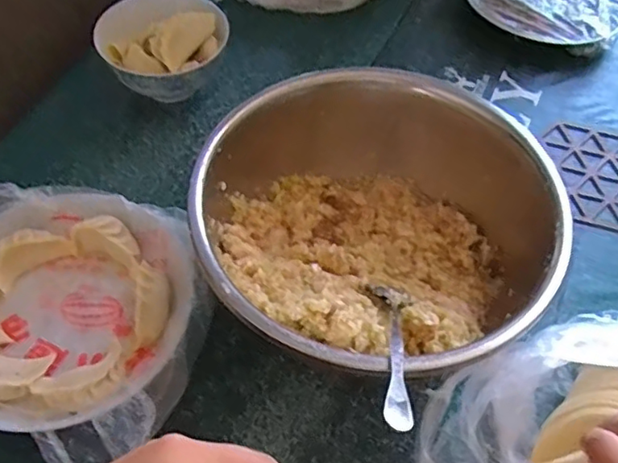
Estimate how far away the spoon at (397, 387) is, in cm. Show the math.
Edge pixels: (387, 287), (404, 432)
True size parallel to the image plane ≈ 8.7 cm
Size in pixels = √((404 − 387)² + (432 − 287)²) = 146 px
Focal length ≈ 580 px
Distance = focal length × true size / size in pixels = 580 × 8.7 / 146 = 34.6 cm
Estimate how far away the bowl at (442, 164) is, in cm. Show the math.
Edge pixels: (188, 216), (572, 216)
True size parallel to the image plane ≈ 29.3 cm
Size in pixels = 572 − 188 = 384 px
Distance = focal length × true size / size in pixels = 580 × 29.3 / 384 = 44.3 cm
